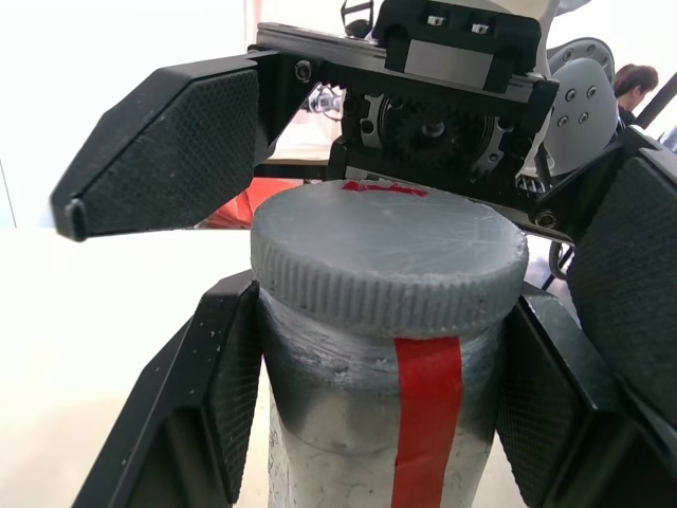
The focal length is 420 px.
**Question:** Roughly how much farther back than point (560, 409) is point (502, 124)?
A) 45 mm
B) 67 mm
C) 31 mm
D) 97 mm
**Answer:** A)

